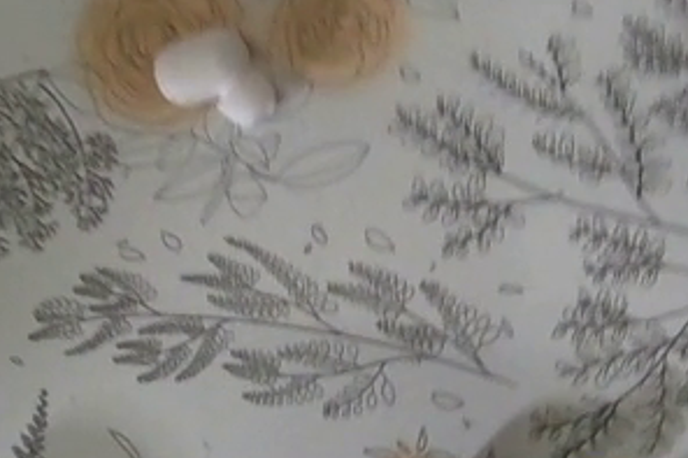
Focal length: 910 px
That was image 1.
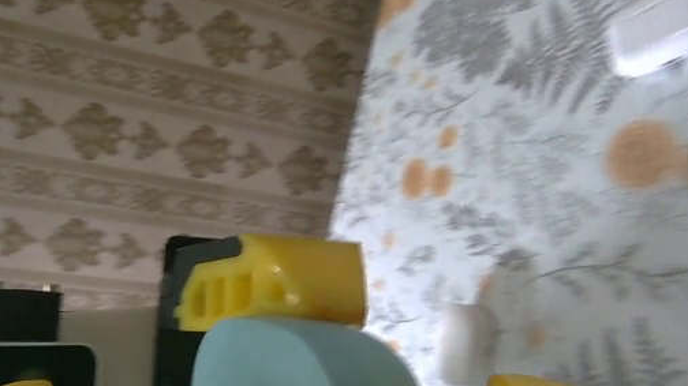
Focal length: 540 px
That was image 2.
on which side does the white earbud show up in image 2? Right
